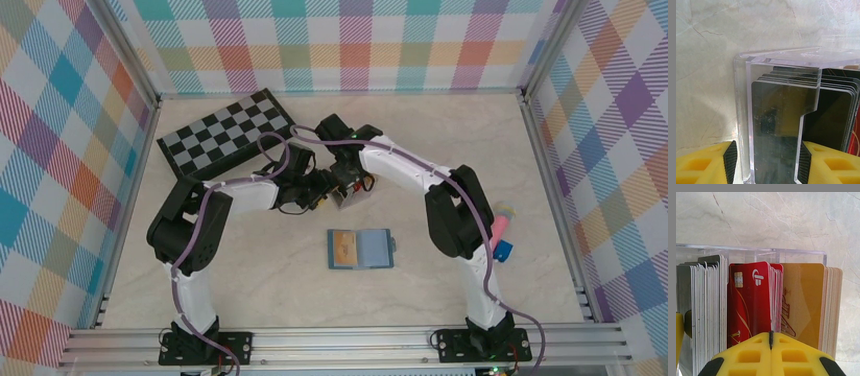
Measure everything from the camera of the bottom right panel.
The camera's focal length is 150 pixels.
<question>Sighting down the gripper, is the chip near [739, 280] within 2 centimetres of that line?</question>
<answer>No.</answer>
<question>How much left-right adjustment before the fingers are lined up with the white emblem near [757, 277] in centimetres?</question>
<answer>0.8 centimetres to the left.</answer>
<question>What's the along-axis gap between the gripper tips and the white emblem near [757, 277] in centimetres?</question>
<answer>2.0 centimetres.</answer>
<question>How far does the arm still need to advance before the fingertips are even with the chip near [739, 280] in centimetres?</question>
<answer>2.9 centimetres.</answer>
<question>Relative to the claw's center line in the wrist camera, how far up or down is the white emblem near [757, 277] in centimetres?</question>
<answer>3.4 centimetres up.</answer>
